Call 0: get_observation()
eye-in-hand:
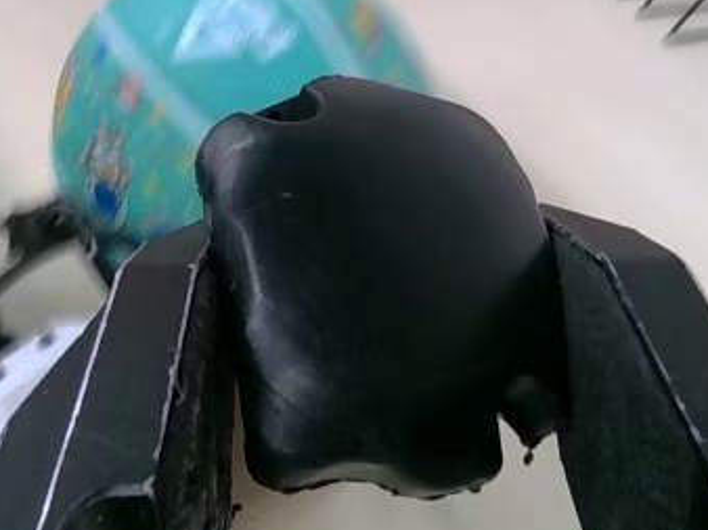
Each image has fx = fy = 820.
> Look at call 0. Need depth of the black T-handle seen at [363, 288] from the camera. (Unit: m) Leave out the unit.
0.077
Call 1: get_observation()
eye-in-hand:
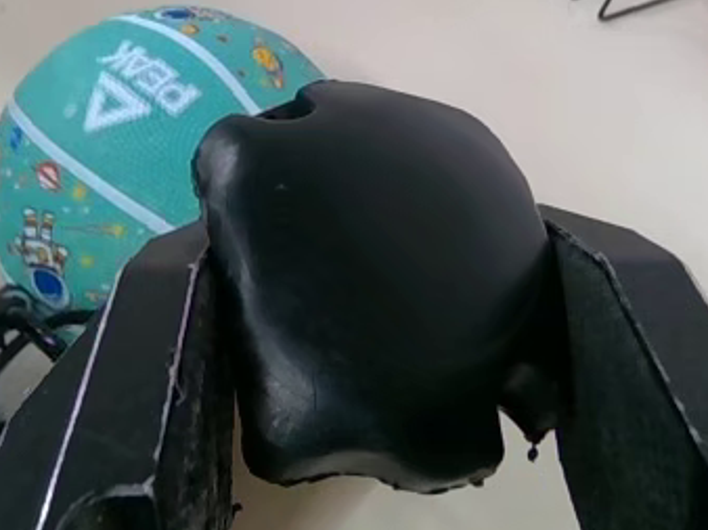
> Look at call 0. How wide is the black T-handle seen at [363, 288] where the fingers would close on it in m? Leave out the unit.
0.034
